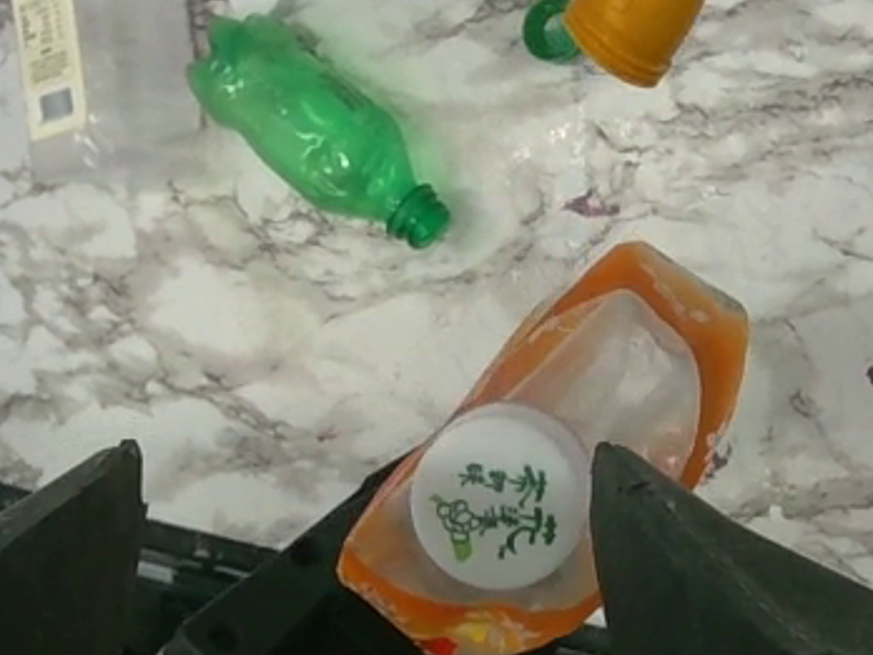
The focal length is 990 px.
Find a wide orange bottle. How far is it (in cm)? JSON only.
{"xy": [470, 550], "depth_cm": 16.3}
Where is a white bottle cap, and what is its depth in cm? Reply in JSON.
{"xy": [502, 480], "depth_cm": 16.1}
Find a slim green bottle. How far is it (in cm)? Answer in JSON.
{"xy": [324, 136], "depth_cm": 48.3}
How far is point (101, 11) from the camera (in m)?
0.532
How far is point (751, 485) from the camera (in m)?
0.447
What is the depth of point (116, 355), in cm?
65.4
